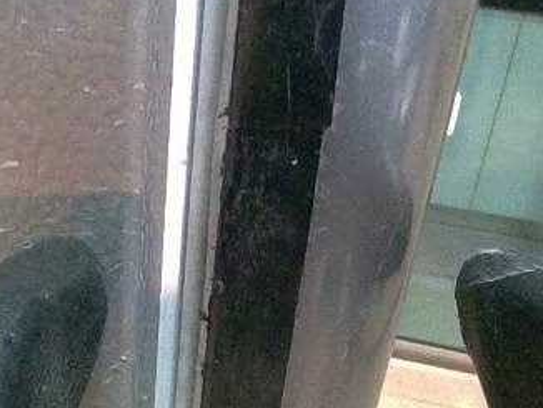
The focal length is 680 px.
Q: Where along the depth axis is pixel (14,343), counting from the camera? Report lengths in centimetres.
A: ~6.7 cm
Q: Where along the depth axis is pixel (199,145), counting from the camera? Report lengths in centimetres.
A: ~9.3 cm
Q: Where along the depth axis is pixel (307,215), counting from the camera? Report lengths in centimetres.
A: ~9.8 cm
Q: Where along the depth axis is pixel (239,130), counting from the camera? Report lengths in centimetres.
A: ~9.0 cm
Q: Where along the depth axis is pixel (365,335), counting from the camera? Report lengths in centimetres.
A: ~11.1 cm
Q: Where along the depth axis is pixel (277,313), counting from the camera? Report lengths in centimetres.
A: ~10.4 cm
